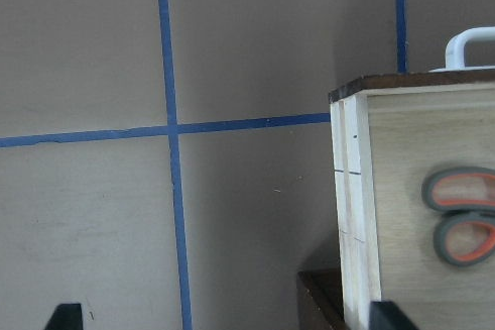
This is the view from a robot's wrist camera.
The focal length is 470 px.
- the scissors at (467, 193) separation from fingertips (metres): 0.303
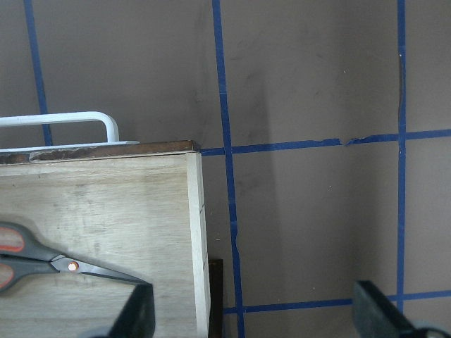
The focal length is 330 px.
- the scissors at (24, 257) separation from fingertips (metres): 0.295
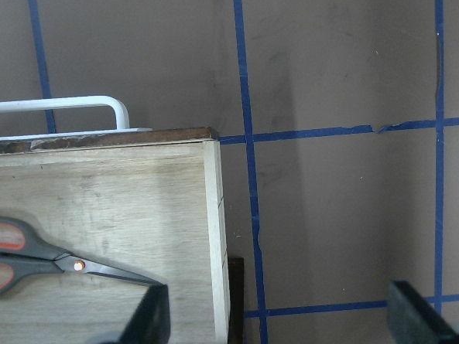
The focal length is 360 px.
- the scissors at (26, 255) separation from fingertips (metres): 0.290
